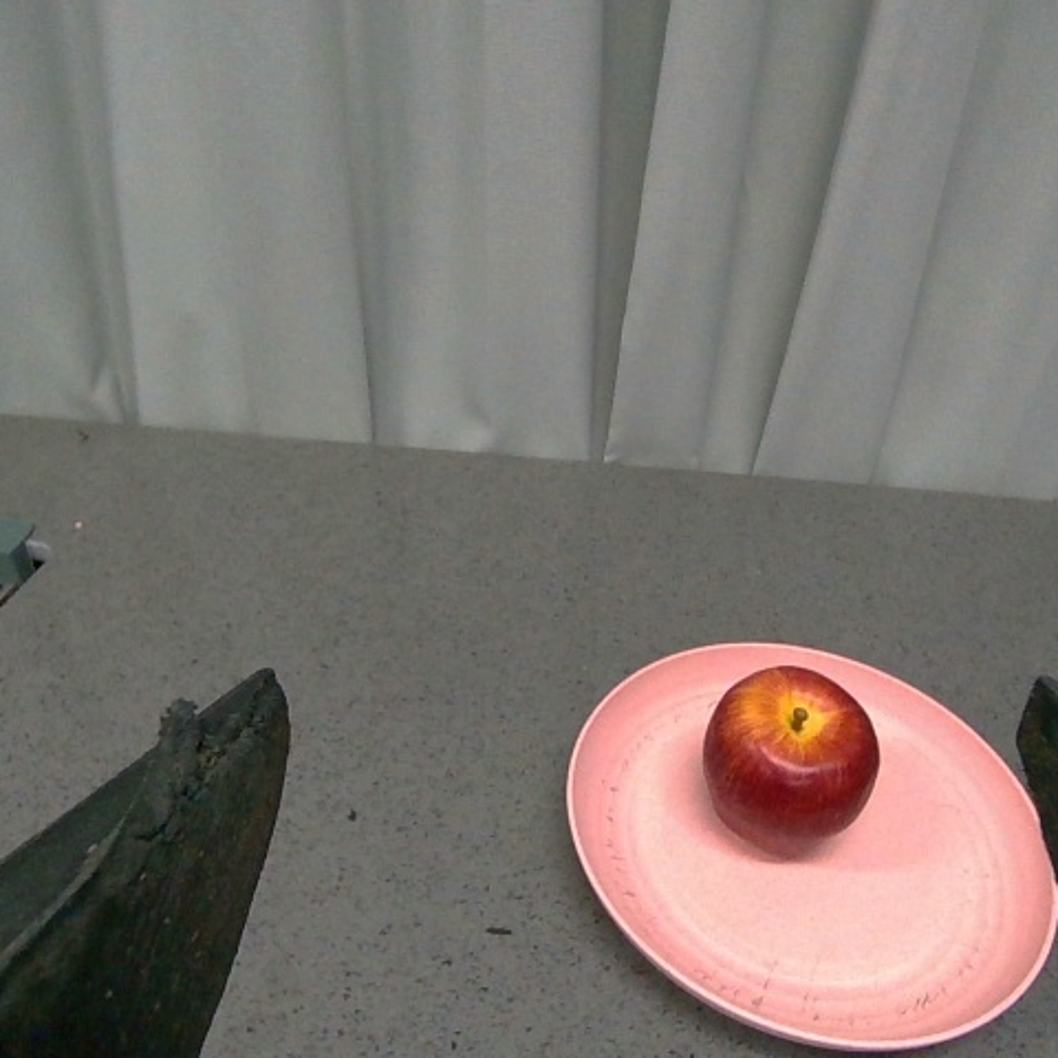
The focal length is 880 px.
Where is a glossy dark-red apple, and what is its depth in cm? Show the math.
Position in the image: (790, 739)
Edges: (741, 682), (834, 832)
Size in the image = sqrt((834 - 741)^2 + (832 - 682)^2) = 176 px
Actual size: about 7.6 cm
Depth = focal length * actual size / size in the image = 880 * 7.6 / 176 = 38.0 cm
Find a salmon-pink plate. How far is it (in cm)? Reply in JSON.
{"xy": [898, 937], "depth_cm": 38.2}
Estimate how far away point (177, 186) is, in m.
0.642
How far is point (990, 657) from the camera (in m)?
0.560
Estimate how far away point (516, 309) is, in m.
0.679
